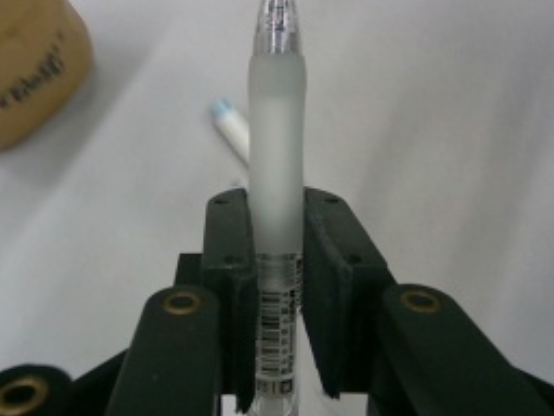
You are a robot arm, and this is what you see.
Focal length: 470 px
- Given 0.09 m, is the spot at pixel <22, 358> nearer the camera than that?
1) Yes
2) No
- 2
- Given 0.32 m, is the spot at pixel <542, 189> nearer the camera than that?
1) Yes
2) No
- 1
- Given 0.6 m, is the spot at pixel <379, 42> nearer the camera than that?
1) No
2) Yes
- 2
